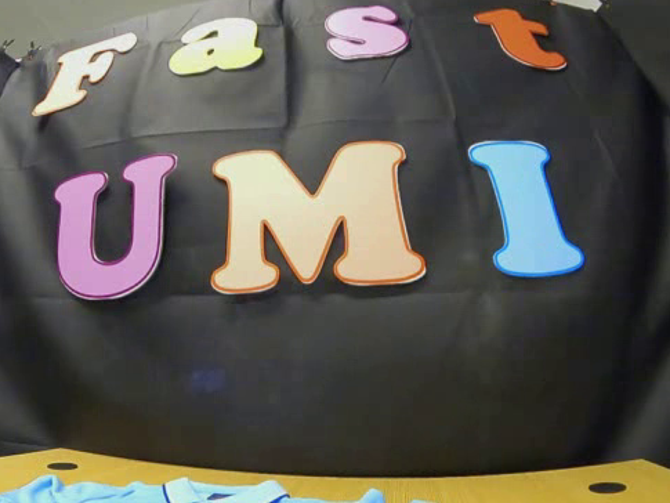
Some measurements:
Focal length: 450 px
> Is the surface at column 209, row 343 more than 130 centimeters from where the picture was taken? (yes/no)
No.
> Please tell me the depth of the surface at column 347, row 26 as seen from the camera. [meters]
Roughly 0.952 meters.
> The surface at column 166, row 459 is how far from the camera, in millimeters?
Roughly 672 millimeters.
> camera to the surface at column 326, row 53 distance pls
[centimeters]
Roughly 92.0 centimeters.
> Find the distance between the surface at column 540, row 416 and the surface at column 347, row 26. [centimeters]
Roughly 101.9 centimeters.
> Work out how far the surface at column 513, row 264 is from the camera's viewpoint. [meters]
Roughly 0.695 meters.
